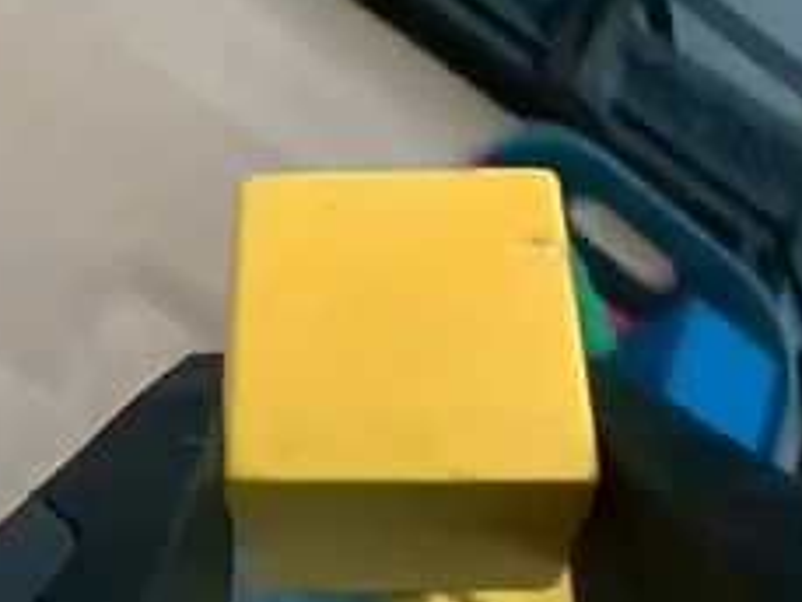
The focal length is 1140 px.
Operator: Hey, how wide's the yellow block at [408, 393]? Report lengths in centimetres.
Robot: 2.9
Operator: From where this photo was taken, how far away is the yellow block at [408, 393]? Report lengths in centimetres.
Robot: 9.3
